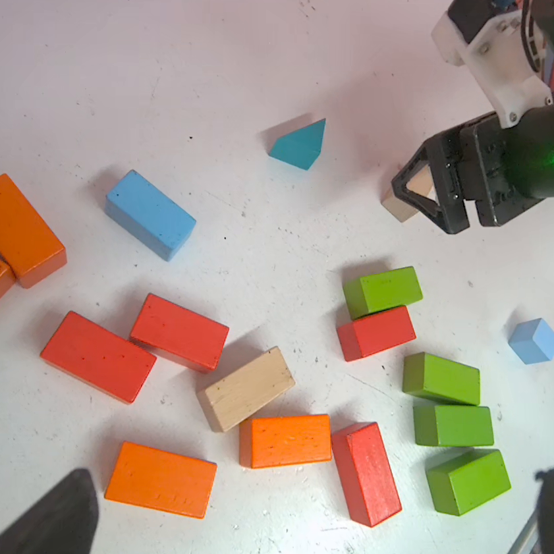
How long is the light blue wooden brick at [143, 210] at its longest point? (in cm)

It's 6.0 cm long.

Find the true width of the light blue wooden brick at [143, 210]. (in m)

Just about 0.035 m.

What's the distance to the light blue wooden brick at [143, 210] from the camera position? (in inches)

Its depth is about 12.4 in.

